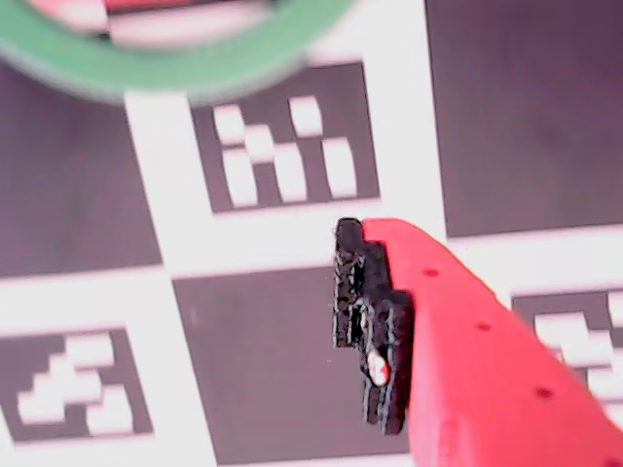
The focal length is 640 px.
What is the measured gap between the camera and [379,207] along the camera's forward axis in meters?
0.159

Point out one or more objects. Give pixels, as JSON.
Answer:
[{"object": "green circle", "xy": [174, 72]}]
